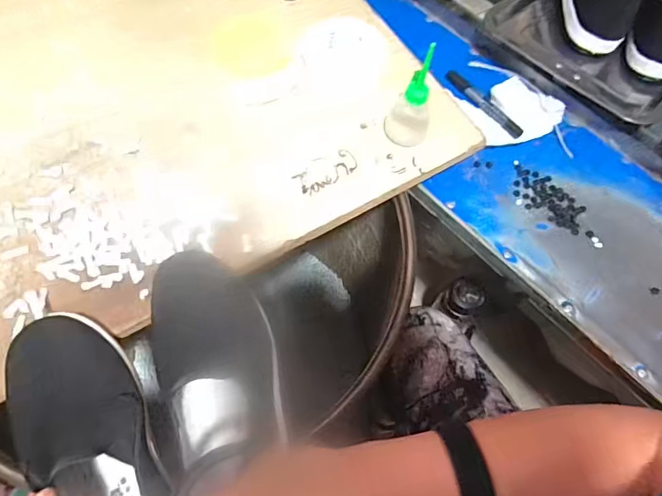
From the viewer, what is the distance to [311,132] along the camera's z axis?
20.27 inches

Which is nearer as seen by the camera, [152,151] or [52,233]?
[52,233]

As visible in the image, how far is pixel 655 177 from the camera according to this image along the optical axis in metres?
0.554

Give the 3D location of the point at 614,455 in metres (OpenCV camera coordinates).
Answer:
(0.169, 0.124, 0.256)

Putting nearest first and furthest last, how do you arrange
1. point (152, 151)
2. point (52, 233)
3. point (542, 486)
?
point (542, 486) < point (52, 233) < point (152, 151)

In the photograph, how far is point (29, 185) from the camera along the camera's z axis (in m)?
0.452

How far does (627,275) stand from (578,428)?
29.9 centimetres

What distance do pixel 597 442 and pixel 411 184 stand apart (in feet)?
0.985

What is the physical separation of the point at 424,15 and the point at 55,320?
0.647m

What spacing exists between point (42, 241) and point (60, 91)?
0.191 metres

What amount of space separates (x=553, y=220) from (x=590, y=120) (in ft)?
0.549

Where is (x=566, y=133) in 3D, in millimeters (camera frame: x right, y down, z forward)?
(315, -152, 575)

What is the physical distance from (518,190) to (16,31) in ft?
2.109

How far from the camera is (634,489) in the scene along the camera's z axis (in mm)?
246

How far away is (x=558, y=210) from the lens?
52.8 cm

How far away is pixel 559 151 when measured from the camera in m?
0.567

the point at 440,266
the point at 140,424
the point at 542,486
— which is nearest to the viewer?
the point at 542,486

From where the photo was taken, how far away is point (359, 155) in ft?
1.631

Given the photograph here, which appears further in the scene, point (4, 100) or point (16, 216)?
point (4, 100)

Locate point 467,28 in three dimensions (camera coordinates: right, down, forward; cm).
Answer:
(21.1, -33.7, 66.7)

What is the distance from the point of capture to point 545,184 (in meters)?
0.541

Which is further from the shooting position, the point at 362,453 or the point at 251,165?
the point at 251,165

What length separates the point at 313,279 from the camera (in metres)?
0.971
